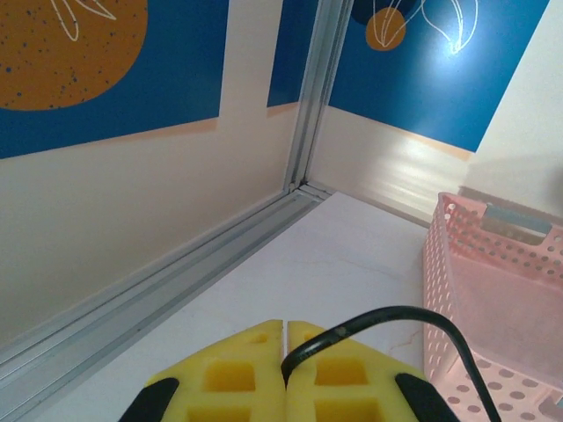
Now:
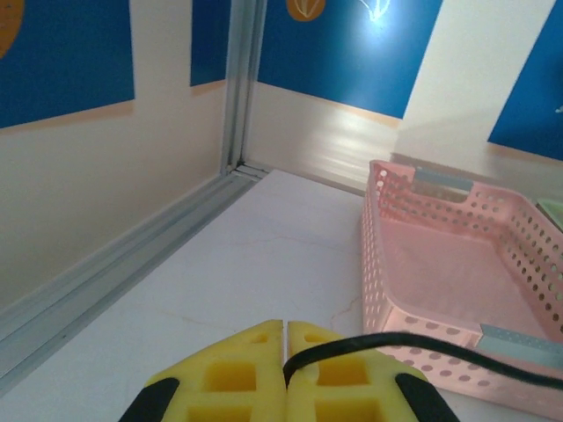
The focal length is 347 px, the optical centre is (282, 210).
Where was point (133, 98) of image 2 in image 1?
[217, 115]
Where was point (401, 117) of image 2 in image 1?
[474, 151]
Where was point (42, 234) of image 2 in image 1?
[127, 233]
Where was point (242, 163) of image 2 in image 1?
[305, 182]
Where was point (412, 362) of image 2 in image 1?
[477, 409]
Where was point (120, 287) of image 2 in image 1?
[190, 291]
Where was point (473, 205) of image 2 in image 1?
[550, 249]
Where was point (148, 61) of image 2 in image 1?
[234, 83]
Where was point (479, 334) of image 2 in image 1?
[562, 391]
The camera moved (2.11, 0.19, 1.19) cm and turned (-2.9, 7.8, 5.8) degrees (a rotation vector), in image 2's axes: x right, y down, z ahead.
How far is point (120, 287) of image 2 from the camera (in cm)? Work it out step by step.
Same point in image 1: (190, 291)
Lens distortion: small
Corrected for the turn = (190, 291) rotated by (2.9, -7.8, -5.8) degrees = (147, 287)
Disparity in x = 147 - 120 = 27 px
Pixels from centre = 147 - 282 = -135 px
Depth = (focal length * move right - pixels from centre * move ahead) / disparity = (347 * 2.11 - (-135) * 1.19) / 27 = (732.17 - (-160.65)) / 27 = 892.82 / 27 = 33.1 cm
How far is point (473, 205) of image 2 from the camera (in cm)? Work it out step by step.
Same point in image 1: (550, 249)
Lens distortion: small
Corrected for the turn = (550, 249) rotated by (2.9, -7.8, -5.8) degrees = (482, 206)
Disparity in x = 482 - 473 = 9 px, too small to triangulate
Estimated depth: about 47.6 cm
